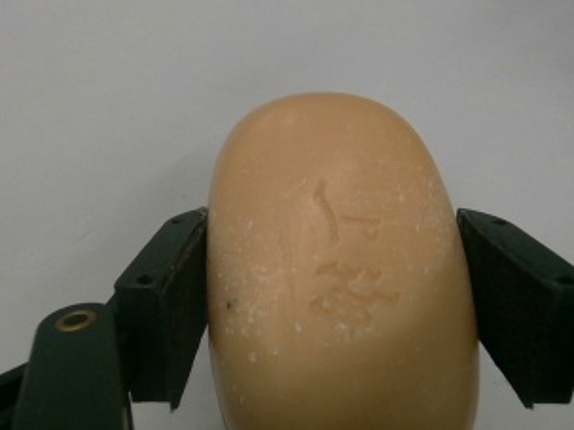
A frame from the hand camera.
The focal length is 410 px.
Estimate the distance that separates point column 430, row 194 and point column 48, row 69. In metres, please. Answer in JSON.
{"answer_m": 0.191}
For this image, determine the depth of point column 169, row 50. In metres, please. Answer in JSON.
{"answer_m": 0.198}
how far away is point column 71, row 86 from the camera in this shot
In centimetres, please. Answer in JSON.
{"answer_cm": 18.9}
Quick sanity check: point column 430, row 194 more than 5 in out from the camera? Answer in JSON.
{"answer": false}
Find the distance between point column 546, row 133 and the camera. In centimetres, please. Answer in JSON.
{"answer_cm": 17.7}
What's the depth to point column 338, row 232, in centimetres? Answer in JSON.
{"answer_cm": 7.5}
